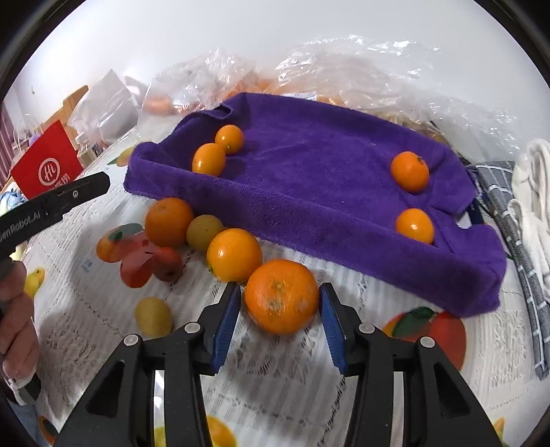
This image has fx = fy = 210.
**Question:** the depth at the large orange @ (281, 296)? In meters, please. Leave out the unit.
**Answer:** 0.099

**Question:** Give me the range from the camera to pixel (136, 184). In meters, please. Leave out the unit.
**Answer:** 0.177

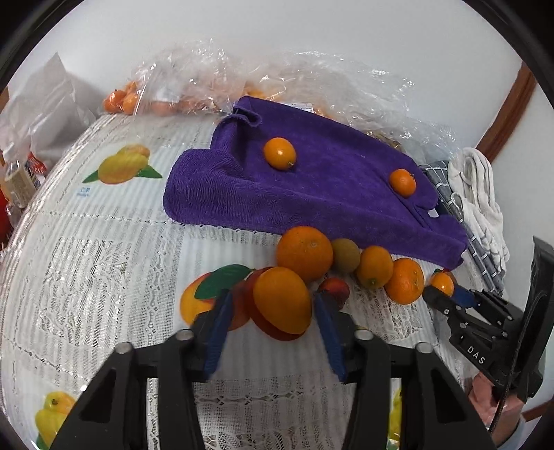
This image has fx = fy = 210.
**Question:** the depth at the purple towel @ (329, 187)? In meters, please. Leave out the unit.
**Answer:** 0.222

**Question:** Give me the range from the camera to pixel (316, 384). In meters, please. Leave out the unit.
**Answer:** 0.109

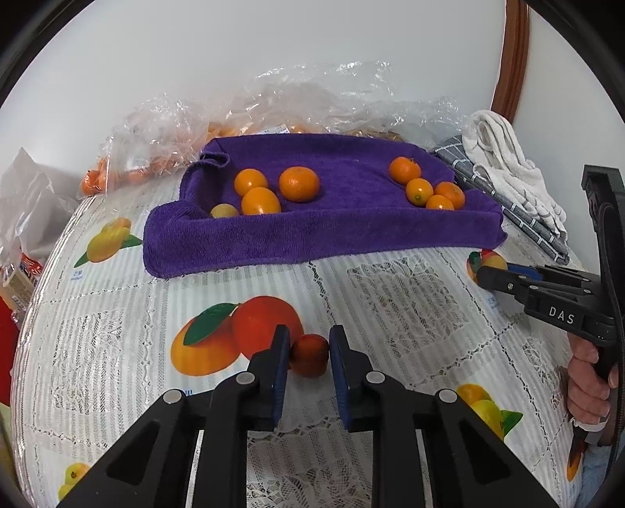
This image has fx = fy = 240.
**Question:** the depth at the small yellowish fruit @ (224, 211)? In meters, please. Leave out the unit.
**Answer:** 0.179

**Question:** Give me the range from the camera to pixel (340, 136). In meters, please. Leave out the unit.
**Answer:** 0.312

